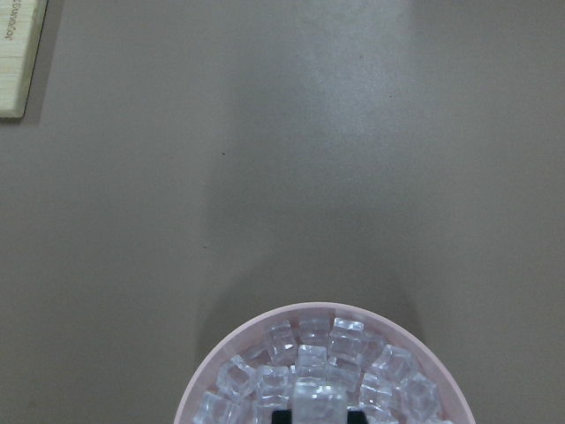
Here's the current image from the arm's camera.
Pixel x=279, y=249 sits 39 cm from the camera.
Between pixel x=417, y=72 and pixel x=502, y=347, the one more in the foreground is pixel x=502, y=347.
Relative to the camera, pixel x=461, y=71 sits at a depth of 41 cm.
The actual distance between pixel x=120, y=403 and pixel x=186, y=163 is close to 23 cm.
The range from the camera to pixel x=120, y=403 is 37 cm.
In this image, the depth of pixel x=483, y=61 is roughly 41 cm.
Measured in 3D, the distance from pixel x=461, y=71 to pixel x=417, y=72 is 4 cm.
